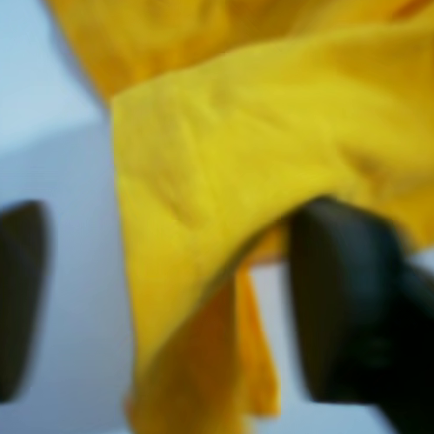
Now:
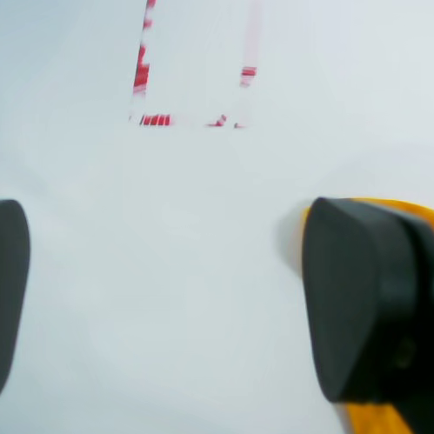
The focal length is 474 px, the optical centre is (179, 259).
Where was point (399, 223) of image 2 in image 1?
on the gripper
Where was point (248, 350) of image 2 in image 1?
out of view
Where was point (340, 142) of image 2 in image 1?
out of view
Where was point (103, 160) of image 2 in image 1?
out of view
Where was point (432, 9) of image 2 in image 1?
out of view
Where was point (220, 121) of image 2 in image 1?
out of view
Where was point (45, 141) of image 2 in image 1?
out of view
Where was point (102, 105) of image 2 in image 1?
out of view
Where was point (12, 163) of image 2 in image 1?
out of view
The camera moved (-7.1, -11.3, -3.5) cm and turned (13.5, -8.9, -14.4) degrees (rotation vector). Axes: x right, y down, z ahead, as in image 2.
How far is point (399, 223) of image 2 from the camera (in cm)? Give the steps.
Same point in image 1: it moves with the camera, so can't triangulate
Depth by eye ≈ 8.0 cm
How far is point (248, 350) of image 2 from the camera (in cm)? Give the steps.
Same point in image 1: out of view, so can't triangulate
Depth by eye ≈ 26.1 cm
